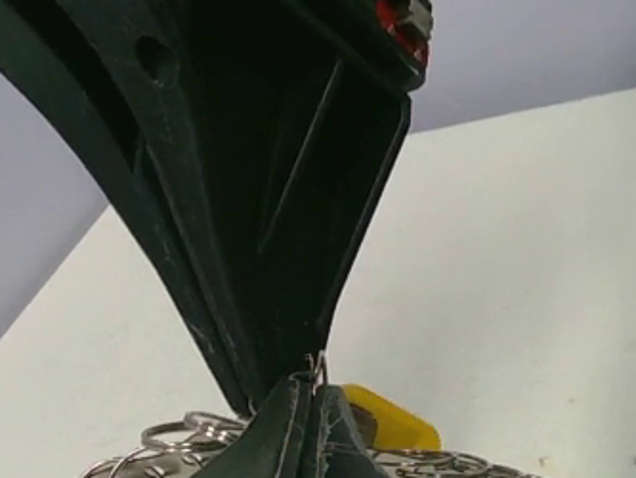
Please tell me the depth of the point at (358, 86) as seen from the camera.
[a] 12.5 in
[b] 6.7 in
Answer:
[b] 6.7 in
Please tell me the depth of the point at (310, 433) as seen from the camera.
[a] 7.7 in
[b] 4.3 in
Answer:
[b] 4.3 in
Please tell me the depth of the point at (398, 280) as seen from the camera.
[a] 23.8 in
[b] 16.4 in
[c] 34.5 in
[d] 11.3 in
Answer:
[a] 23.8 in
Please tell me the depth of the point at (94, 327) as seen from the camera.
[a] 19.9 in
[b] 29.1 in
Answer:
[b] 29.1 in
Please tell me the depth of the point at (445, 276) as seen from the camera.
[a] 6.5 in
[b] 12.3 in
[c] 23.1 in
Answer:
[c] 23.1 in
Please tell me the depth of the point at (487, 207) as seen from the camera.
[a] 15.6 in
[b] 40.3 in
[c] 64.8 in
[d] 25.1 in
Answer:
[d] 25.1 in
